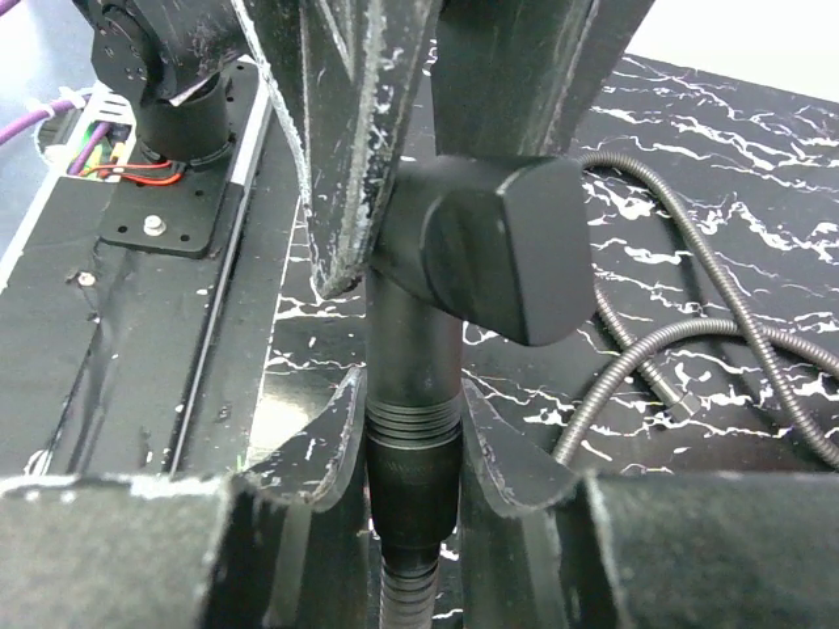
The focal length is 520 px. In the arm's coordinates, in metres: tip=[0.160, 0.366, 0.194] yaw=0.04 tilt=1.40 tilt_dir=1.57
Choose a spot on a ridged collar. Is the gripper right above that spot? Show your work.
Ridged collar: pixel (413, 459)
Spot straight below the gripper: (358, 504)
Offset right in the image ≈ -0.008 m (as if seen from straight overhead; perspective puts the point's pixel right of the landing spot)
Offset up in the image ≈ -0.030 m (as if seen from straight overhead; perspective puts the point's pixel above the landing spot)
Image right, in the arm's axes = (cos(yaw), sin(yaw)) = (cos(0.04), sin(0.04)) = (0.999, 0.040)
Image up, in the arm's axes = (-sin(yaw), cos(yaw)) = (-0.040, 0.999)
Move = offset right × image right + offset up × image up = -0.008 × (0.999, 0.040) + (-0.030) × (-0.040, 0.999) = (-0.007, -0.030) m
Target = tip + move = (0.160, 0.366) + (-0.007, -0.030) = (0.153, 0.336) m
Length of the move = √((-0.007)² + (-0.030)²) = 0.031 m
Lined up (within 0.02 m)? 0.031 ≥ 0.02, so no
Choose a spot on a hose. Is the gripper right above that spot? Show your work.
Hose: pixel (657, 347)
Spot straight below the gripper: (358, 504)
Offset right in the image ≈ 0.209 m
Offset up in the image ≈ 0.111 m
Image right, in the arm's axes = (cos(yaw), sin(yaw)) = (cos(0.04), sin(0.04)) = (0.999, 0.040)
Image up, in the arm's axes = (-sin(yaw), cos(yaw)) = (-0.040, 0.999)
Move = offset right × image right + offset up × image up = 0.209 × (0.999, 0.040) + 0.111 × (-0.040, 0.999) = (0.204, 0.119) m
Target = tip + move = (0.160, 0.366) + (0.204, 0.119) = (0.364, 0.485) m
Length of the move = √(0.204² + 0.119²) = 0.236 m
Lined up (within 0.02 m)? 0.236 ≥ 0.02, so no
